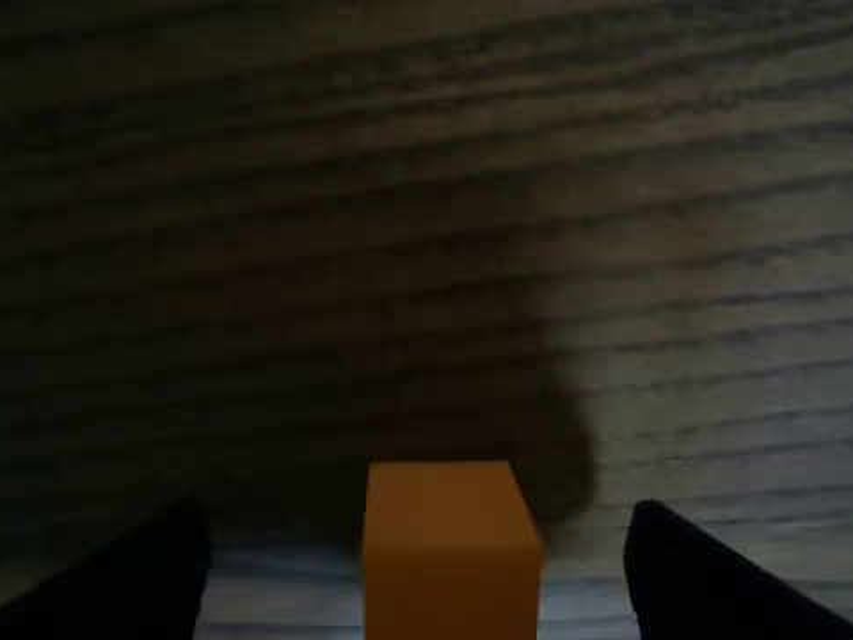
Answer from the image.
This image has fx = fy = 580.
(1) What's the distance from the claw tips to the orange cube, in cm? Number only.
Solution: 1.5
